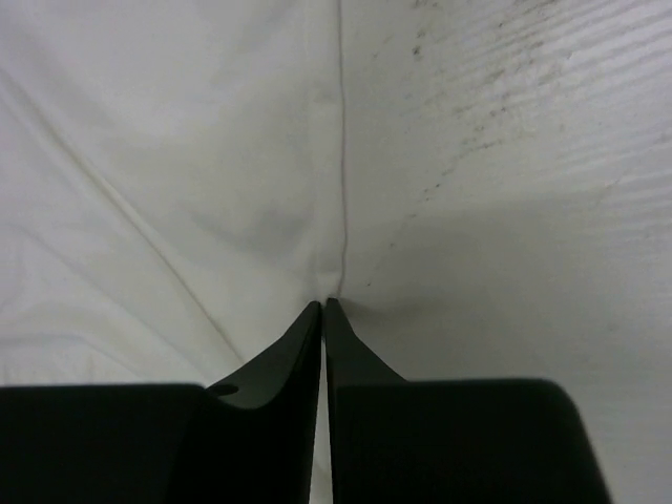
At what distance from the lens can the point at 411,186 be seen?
131mm

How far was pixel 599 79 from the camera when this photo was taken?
10.5cm

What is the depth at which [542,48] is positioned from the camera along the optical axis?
10.8 centimetres

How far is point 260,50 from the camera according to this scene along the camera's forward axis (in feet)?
0.47

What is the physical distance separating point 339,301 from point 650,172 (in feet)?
0.33

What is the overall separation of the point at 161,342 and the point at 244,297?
0.196ft

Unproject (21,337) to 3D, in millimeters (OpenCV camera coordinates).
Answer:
(-197, 51, 254)

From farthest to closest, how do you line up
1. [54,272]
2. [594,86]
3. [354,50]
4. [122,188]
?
1. [54,272]
2. [122,188]
3. [354,50]
4. [594,86]

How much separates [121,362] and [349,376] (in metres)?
0.18

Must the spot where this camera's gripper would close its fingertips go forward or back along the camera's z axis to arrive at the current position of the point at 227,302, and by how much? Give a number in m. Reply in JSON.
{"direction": "forward", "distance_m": 0.025}

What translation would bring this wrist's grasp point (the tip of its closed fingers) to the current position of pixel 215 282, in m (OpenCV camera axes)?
(-0.047, -0.008, 0.026)

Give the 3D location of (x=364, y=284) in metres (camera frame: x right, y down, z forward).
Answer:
(0.009, 0.010, 0.145)

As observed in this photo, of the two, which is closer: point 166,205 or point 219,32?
point 219,32

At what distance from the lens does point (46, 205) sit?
21.5cm

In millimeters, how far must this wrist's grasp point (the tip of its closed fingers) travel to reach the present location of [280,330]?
26

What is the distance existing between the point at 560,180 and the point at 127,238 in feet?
0.59

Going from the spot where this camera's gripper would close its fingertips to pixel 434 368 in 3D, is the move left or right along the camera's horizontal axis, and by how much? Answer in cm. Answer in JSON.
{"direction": "right", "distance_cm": 3.8}

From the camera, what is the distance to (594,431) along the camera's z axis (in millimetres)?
122

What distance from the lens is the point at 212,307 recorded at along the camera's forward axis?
0.18 meters

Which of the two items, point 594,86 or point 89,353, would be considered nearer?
point 594,86

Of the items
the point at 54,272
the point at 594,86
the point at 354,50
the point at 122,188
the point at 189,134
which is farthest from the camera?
the point at 54,272

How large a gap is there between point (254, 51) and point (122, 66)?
0.07 metres

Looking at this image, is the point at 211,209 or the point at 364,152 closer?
the point at 364,152

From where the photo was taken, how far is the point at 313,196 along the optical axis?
0.15 m

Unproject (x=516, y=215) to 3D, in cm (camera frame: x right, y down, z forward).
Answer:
(5.2, -1.2, 12.0)

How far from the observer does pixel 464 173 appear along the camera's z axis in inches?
4.85

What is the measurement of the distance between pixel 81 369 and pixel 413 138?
0.22 meters
